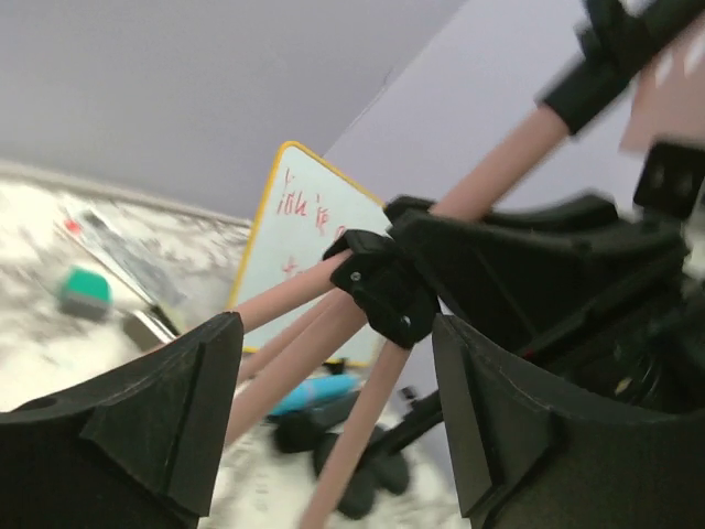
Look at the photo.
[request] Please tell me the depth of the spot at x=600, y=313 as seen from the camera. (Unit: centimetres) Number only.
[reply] 19.2
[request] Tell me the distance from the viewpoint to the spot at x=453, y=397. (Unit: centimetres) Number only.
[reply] 11.9
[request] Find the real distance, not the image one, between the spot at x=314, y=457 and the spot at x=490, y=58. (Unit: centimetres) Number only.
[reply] 72.4
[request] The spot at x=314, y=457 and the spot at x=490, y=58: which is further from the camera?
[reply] spot at x=490, y=58
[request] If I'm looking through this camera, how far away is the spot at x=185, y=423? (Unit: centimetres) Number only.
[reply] 9.8
